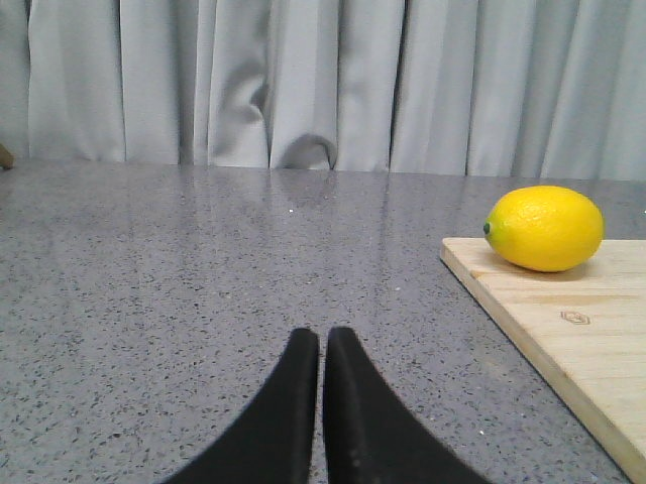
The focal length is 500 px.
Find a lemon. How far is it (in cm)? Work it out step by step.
Position in the image: (543, 227)
Opposite edges: (543, 186), (543, 270)
Apparent span = 270 - 186 = 84 px
True span ≈ 6.2 cm
Distance from the camera = focal length * true span / apparent span = 500 * 6.2 / 84 = 36.9 cm
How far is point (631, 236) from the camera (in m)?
0.542
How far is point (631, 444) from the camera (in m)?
0.210
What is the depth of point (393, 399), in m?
0.083
